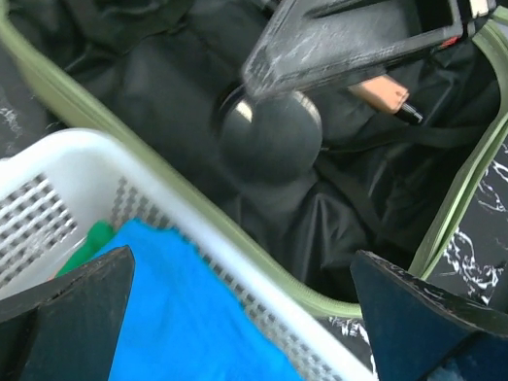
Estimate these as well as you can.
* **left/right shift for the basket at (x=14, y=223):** Left by 0.166 m
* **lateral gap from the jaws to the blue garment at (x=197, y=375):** Left by 0.031 m
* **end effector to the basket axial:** 0.083 m
